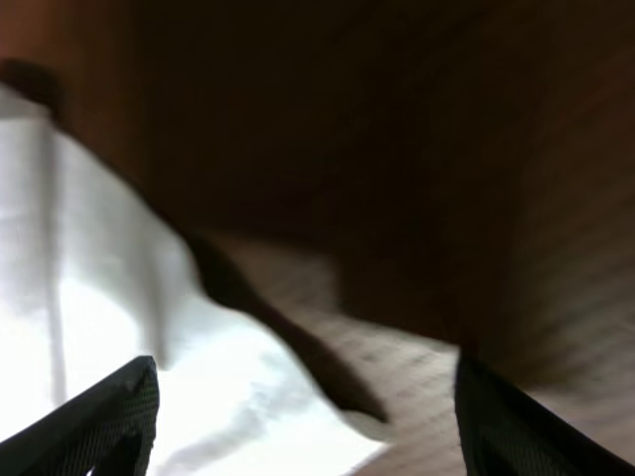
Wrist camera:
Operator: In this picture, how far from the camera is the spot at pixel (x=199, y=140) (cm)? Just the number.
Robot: 8.9
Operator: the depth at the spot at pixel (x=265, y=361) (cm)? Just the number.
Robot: 10.2
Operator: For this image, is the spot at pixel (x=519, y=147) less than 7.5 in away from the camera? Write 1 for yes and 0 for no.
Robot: 1
